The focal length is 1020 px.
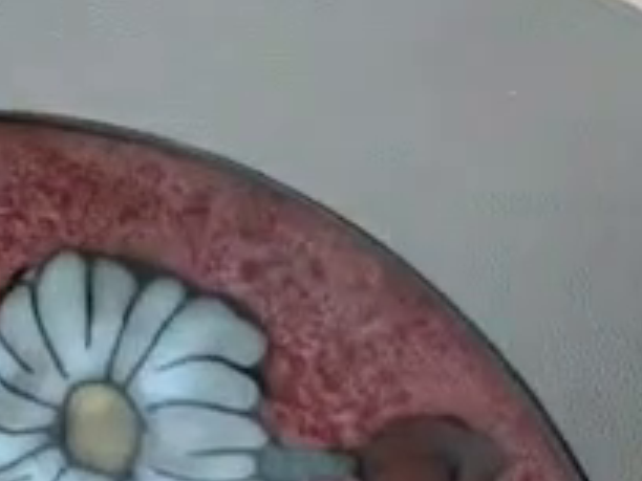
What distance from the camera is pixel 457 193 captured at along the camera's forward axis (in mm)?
219

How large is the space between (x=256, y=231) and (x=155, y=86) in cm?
5.2

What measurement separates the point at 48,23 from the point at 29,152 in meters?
0.047

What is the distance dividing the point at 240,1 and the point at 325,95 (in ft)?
0.101

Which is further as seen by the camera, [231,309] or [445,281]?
[445,281]

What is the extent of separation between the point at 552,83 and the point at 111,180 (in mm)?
104

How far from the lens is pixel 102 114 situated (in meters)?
0.219

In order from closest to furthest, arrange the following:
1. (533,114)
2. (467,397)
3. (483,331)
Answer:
(467,397) < (483,331) < (533,114)

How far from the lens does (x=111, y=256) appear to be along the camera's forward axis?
7.48 inches

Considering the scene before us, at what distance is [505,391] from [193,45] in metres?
0.105

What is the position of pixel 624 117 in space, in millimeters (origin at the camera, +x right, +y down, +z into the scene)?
(69, -28, 233)

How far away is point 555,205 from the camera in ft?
0.722

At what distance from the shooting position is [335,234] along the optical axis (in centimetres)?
19.1

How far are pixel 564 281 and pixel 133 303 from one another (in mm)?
88

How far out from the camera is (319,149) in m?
0.221

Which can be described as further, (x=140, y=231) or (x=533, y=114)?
(x=533, y=114)

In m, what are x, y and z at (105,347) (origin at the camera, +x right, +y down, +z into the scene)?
(-0.039, 0.020, 0.184)

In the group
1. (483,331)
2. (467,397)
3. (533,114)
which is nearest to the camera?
(467,397)

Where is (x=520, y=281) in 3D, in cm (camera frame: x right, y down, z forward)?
(4.2, 0.9, 21.0)

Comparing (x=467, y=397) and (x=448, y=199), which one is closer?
(x=467, y=397)

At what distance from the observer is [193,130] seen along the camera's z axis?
0.220 m

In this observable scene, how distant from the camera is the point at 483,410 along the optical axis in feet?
0.574

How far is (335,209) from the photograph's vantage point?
214 mm
